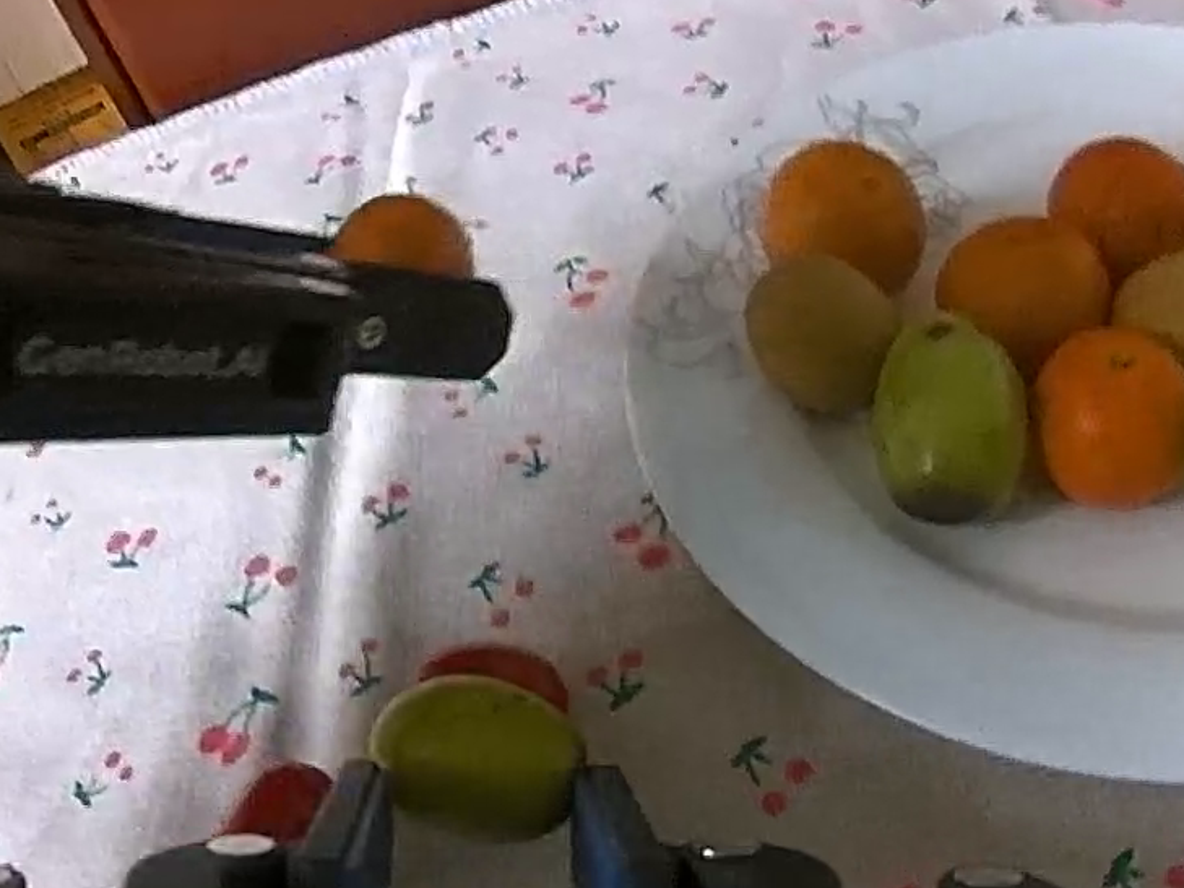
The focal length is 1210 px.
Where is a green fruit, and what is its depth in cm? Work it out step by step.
Location: (478, 757)
Edges: (450, 828), (499, 680)
Size in the image = √((499 - 450)² + (828 - 680)²) = 156 px
True size ≈ 1.8 cm
Depth = focal length × true size / size in the image = 1210 × 1.8 / 156 = 14.0 cm
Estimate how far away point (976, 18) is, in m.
0.29
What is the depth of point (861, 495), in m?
0.20
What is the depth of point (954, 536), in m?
0.19
